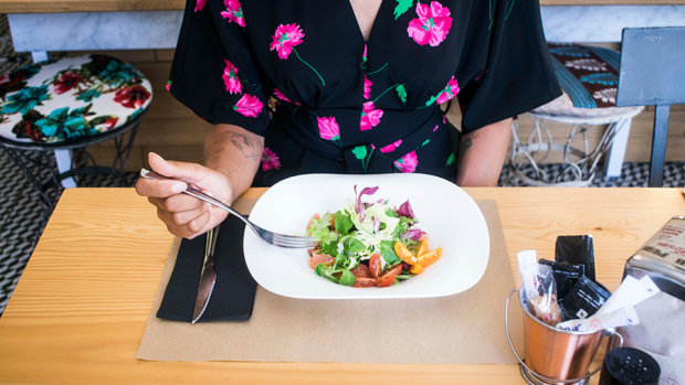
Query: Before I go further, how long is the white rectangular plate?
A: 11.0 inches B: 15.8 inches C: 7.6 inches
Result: A
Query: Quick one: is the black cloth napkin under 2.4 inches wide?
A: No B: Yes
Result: A
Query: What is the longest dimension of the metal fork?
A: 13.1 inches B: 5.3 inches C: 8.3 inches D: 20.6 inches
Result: C
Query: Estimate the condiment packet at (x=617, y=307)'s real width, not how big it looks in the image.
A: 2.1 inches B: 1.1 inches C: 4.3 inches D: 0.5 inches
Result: B
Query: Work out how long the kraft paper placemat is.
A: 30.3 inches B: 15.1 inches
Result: B
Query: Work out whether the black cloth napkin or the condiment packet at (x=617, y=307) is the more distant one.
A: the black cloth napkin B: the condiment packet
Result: A
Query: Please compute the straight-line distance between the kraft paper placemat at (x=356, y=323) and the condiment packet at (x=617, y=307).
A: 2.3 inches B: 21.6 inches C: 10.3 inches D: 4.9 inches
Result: C
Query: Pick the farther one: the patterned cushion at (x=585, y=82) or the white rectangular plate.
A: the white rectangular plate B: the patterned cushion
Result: B
